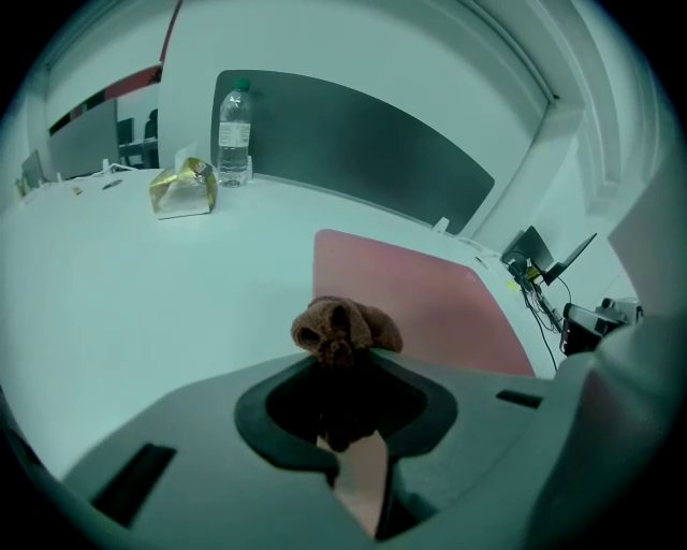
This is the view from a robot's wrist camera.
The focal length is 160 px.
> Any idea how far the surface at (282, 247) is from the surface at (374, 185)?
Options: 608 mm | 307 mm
307 mm
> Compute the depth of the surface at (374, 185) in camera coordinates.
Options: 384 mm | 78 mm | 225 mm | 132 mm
384 mm
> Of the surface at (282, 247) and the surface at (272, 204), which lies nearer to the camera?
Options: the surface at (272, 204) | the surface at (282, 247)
the surface at (282, 247)
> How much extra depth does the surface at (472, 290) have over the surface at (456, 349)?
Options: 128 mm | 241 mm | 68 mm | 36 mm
128 mm
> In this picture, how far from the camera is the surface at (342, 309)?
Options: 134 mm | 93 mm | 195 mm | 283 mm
93 mm
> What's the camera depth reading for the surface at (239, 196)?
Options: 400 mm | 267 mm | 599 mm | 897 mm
267 mm
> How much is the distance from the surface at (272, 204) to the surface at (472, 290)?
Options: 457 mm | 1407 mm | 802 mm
457 mm
